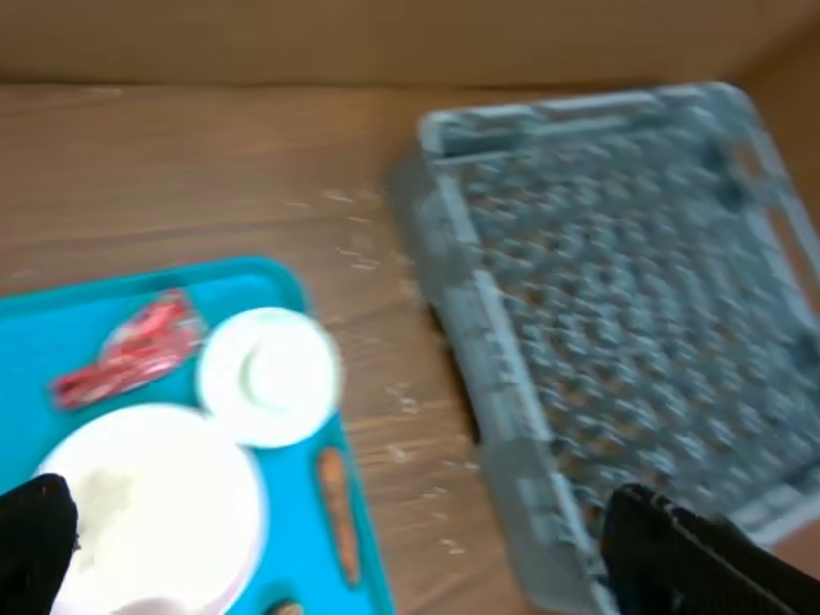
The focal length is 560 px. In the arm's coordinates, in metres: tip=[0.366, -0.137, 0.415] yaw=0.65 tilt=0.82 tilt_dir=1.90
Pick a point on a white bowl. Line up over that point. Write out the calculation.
White bowl: at (171, 554)
Spot straight below the gripper: (180, 489)
Offset right in the picture ≈ -0.002 m
Offset up in the picture ≈ -0.051 m
Picture right, in the arm's axes = (cos(yaw), sin(yaw)) = (cos(0.65), sin(0.65)) = (0.796, 0.605)
Picture up, in the arm's axes = (-sin(yaw), cos(yaw)) = (-0.605, 0.796)
Move = offset right · picture right + offset up · picture up = -0.002 · (0.796, 0.605) + (-0.051) · (-0.605, 0.796) = (0.029, -0.042) m
Goal = tip + move = (0.366, -0.137) + (0.029, -0.042) = (0.395, -0.179) m
Length of the move = √(0.029² + (-0.042)²) = 0.051 m
Lined up to begin with (within 0.02 m)? 0.051 ≥ 0.02, so no
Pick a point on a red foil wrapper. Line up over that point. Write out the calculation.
Red foil wrapper: at (156, 340)
Spot straight below the gripper: (180, 489)
Offset right in the picture ≈ -0.032 m
Offset up in the picture ≈ 0.120 m
Picture right, in the arm's axes = (cos(yaw), sin(yaw)) = (cos(0.65), sin(0.65)) = (0.796, 0.605)
Picture up, in the arm's axes = (-sin(yaw), cos(yaw)) = (-0.605, 0.796)
Move = offset right · picture right + offset up · picture up = -0.032 · (0.796, 0.605) + 0.120 · (-0.605, 0.796) = (-0.098, 0.076) m
Goal = tip + move = (0.366, -0.137) + (-0.098, 0.076) = (0.268, -0.061) m
Length of the move = √((-0.098)² + 0.076²) = 0.124 m
Lined up to begin with (within 0.02 m)? 0.124 ≥ 0.02, so no
